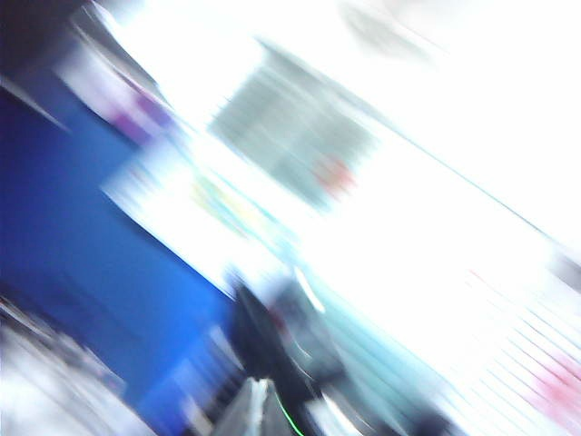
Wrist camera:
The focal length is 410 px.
Question: Checking: how far is the spot at pixel (117, 264) from my camera right now? Reply in plain English.
Answer: The camera is 73.0 centimetres from the spot at pixel (117, 264).

Question: What distance is there between the spot at pixel (106, 373) and the spot at pixel (89, 274)? Reply in plain English.
Answer: About 17.2 centimetres, straight-line.

Question: Report the depth value at the spot at pixel (89, 274). Reply in plain English.
Answer: It's roughly 72.7 centimetres from the lens.

Question: Does the spot at pixel (80, 158) appear closer to the camera than the spot at pixel (80, 414) in this picture?
Answer: no

Question: Depth reading at the spot at pixel (71, 167)? Reply in plain English.
Answer: Looks like 75.5 centimetres.

